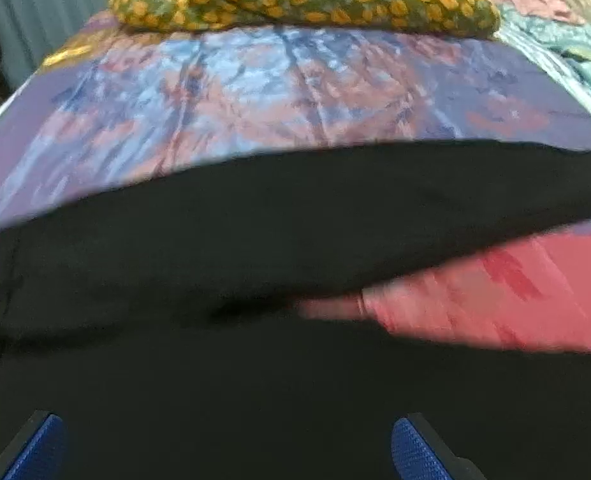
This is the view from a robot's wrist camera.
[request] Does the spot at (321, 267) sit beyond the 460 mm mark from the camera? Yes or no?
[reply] no
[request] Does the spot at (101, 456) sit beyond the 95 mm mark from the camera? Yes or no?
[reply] yes
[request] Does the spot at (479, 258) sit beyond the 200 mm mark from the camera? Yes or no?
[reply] yes
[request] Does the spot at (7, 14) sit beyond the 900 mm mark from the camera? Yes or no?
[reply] yes
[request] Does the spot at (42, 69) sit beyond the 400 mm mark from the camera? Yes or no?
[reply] yes
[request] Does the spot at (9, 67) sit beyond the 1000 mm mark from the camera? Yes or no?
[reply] yes
